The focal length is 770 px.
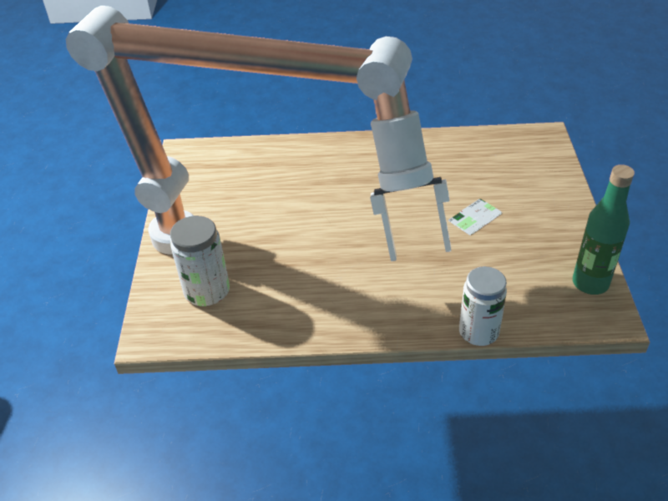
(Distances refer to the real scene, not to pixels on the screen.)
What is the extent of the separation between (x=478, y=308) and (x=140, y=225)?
1.712 m

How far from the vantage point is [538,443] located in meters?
1.946

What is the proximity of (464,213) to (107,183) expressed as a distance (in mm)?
1724

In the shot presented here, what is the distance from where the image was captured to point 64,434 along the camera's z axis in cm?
201.9

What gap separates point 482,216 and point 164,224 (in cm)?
55.7

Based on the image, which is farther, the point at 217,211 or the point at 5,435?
the point at 5,435

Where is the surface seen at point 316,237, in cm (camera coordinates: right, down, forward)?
(-3.0, -2.3, 135.4)

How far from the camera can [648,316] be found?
7.286ft

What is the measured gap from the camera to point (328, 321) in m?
1.219

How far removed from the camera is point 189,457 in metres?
1.956

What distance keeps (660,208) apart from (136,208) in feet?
5.774

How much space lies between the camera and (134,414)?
2.054 metres

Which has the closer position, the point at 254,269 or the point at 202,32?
the point at 202,32

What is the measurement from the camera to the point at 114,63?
1.104 metres

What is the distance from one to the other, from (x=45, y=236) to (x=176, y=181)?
4.852 feet

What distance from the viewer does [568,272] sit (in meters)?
1.273

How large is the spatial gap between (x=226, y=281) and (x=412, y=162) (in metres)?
0.362

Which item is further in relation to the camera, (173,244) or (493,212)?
(493,212)

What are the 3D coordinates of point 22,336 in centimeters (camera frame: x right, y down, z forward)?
(-91.4, 25.4, 225.8)

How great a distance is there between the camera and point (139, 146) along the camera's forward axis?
1196 millimetres

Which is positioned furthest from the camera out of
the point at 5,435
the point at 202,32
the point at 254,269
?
the point at 5,435

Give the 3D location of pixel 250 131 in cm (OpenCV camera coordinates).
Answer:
(-31.7, -45.4, 292.9)

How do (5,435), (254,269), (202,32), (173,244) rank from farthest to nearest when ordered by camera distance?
1. (5,435)
2. (254,269)
3. (173,244)
4. (202,32)
